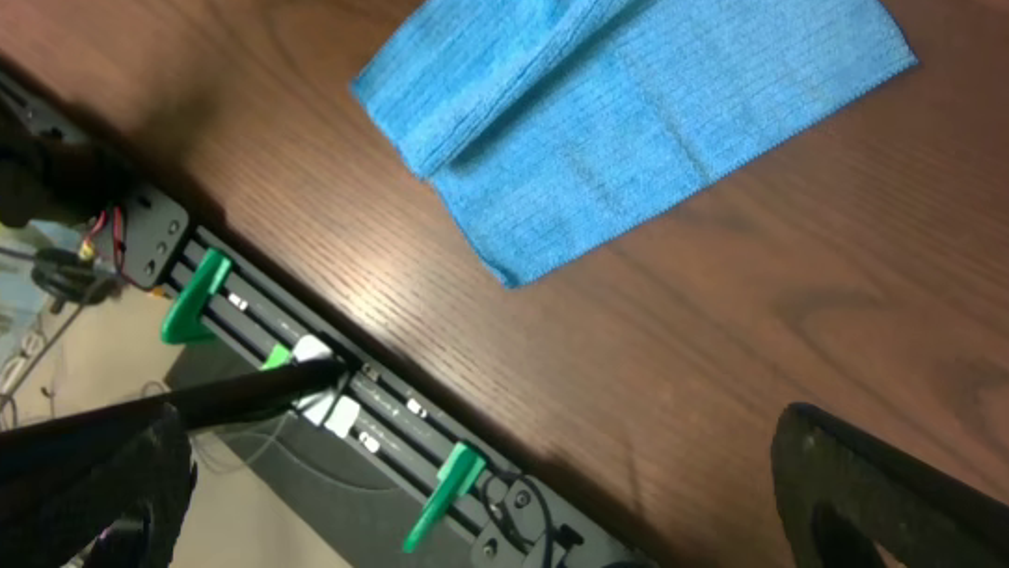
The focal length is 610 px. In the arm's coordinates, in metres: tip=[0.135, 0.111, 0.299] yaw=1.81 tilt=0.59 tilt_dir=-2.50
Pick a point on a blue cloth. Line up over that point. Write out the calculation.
Blue cloth: at (650, 28)
Going straight down, the gripper lands at: (598, 335)
Error right in the image ≈ 0.039 m
Error up in the image ≈ 0.205 m
Image right, in the arm's axes = (cos(yaw), sin(yaw)) = (cos(1.81), sin(1.81)) = (-0.237, 0.972)
Image up, in the arm's axes = (-sin(yaw), cos(yaw)) = (-0.972, -0.237)
Move = error right · image right + error up · image up = 0.039 · (-0.237, 0.972) + 0.205 · (-0.972, -0.237) = (-0.209, -0.011) m
New position = tip + move = (0.135, 0.111) + (-0.209, -0.011) = (-0.074, 0.100) m
Distance to move = √((-0.209)² + (-0.011)²) = 0.209 m
Lined up before the move (within 0.02 m)? 0.209 ≥ 0.02, so no
